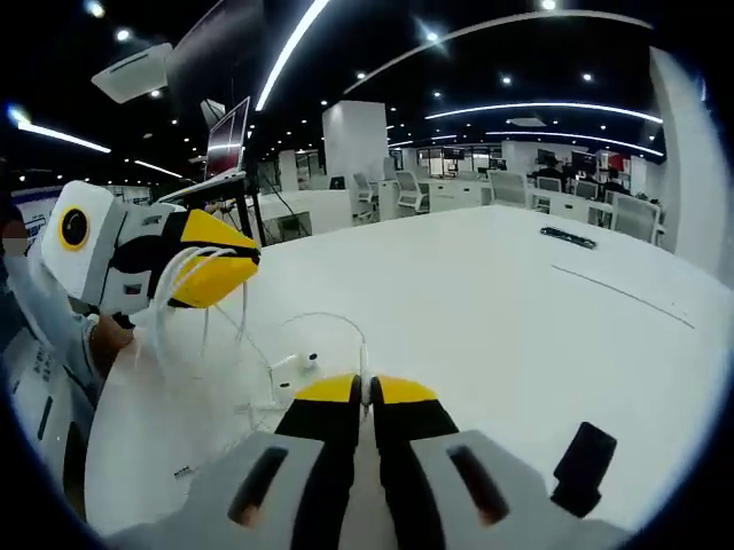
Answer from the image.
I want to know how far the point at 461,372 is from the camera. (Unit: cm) 14.9 cm
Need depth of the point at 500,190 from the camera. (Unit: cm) 200.7 cm
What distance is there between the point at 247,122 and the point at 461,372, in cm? 75.7 cm
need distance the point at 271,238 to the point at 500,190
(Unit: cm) 239.9 cm
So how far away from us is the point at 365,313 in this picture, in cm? 23.2 cm
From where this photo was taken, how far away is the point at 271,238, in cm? 243.5 cm
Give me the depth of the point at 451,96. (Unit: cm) 381.6 cm
